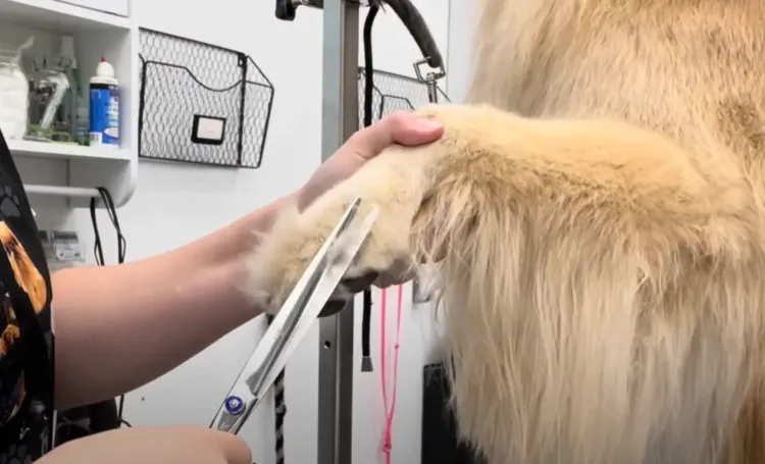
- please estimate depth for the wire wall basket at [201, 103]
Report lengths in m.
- Around 2.297 m
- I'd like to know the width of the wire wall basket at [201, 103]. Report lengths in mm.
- Around 290 mm
